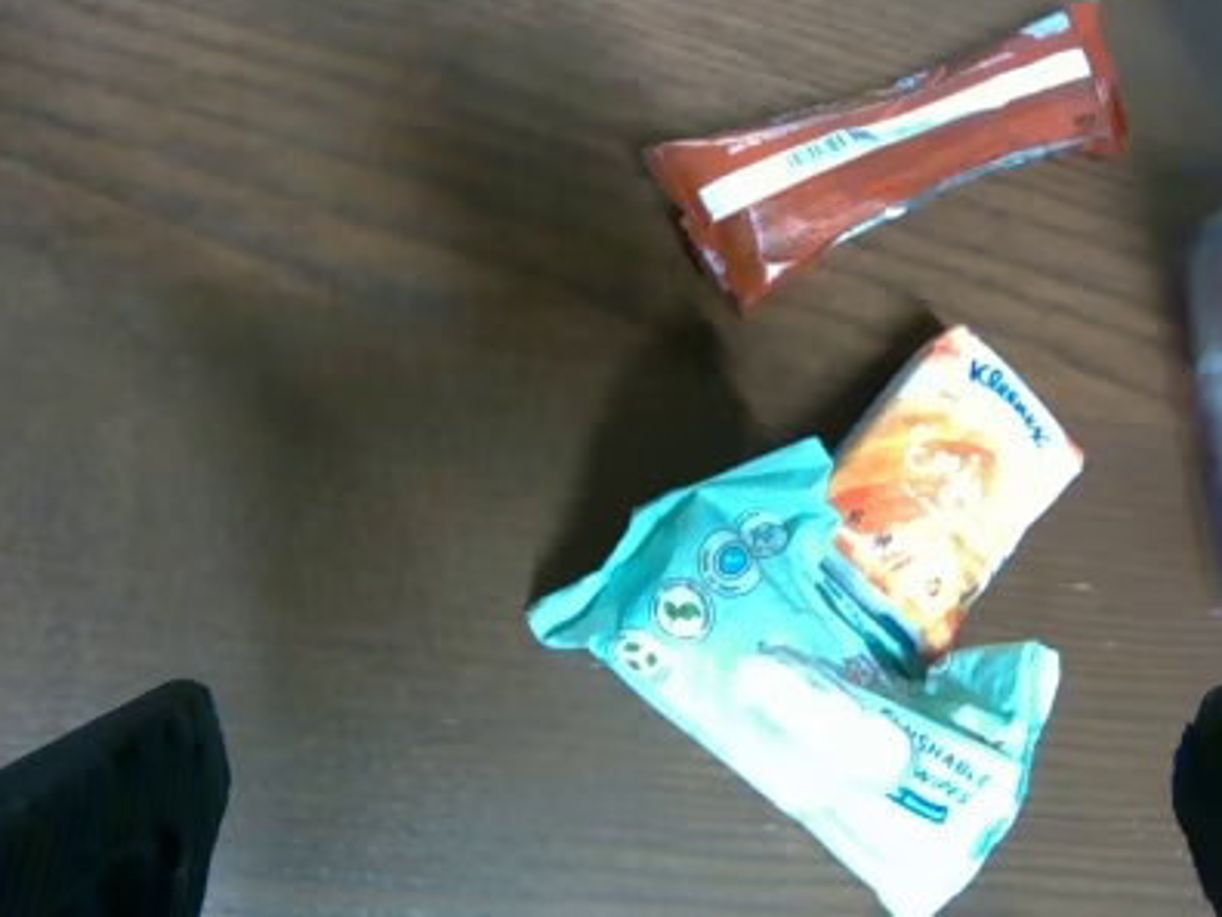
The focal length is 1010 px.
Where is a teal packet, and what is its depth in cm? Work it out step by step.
Location: (884, 754)
Edge pixels: (639, 509), (1019, 805)
Size in the image = sqrt((1019 - 639)^2 + (805 - 509)^2) = 482 px
Actual size ≈ 10.6 cm
Distance from the camera = focal length * actual size / size in the image = 1010 * 10.6 / 482 = 22.2 cm
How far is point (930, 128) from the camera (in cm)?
28.7
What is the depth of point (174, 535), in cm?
22.0
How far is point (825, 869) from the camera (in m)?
0.245
